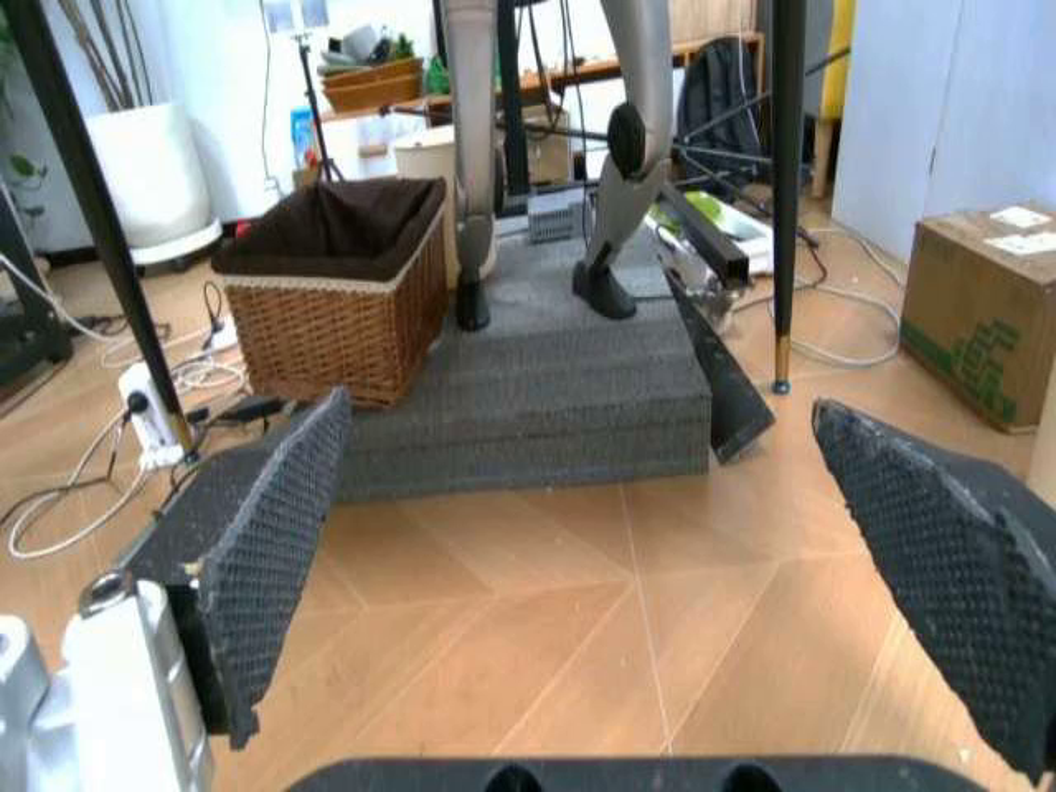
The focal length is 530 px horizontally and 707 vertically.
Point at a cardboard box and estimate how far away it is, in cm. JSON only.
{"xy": [980, 289], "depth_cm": 89.6}
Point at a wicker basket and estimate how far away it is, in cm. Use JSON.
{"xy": [314, 334], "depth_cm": 91.2}
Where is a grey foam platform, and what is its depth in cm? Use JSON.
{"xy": [563, 395], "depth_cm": 92.4}
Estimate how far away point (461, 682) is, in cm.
68.0
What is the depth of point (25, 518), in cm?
105.9
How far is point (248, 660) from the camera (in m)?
0.078
